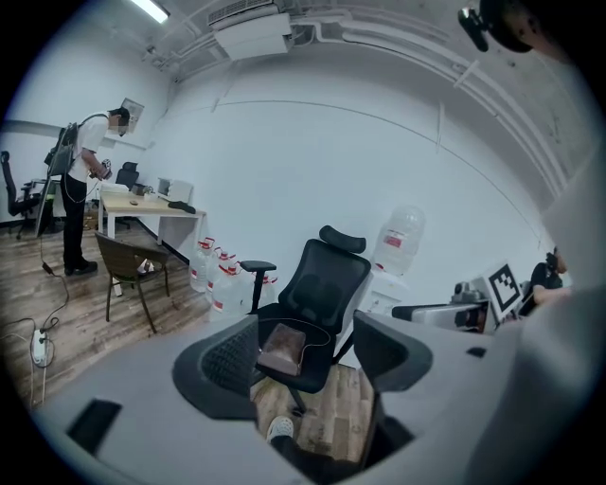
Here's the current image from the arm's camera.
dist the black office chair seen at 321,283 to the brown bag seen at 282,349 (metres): 0.55
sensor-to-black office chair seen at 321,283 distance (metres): 0.99
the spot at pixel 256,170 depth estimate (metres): 1.26
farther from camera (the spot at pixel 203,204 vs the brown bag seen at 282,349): spot at pixel 203,204
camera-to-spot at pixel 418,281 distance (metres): 1.05
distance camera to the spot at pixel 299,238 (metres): 1.23
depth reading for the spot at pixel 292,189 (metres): 1.20
